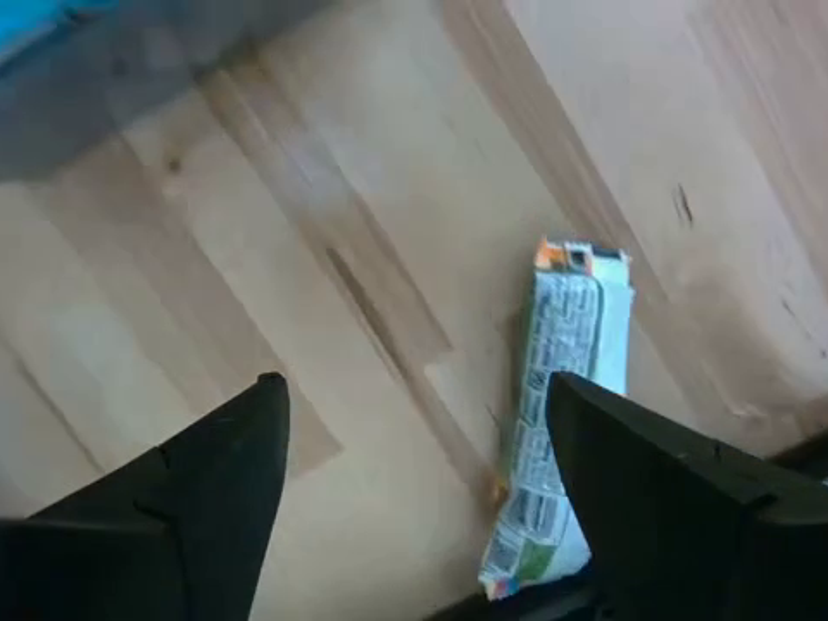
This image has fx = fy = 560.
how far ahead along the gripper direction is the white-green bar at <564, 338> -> 6.6 cm
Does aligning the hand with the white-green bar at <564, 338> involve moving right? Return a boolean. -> true
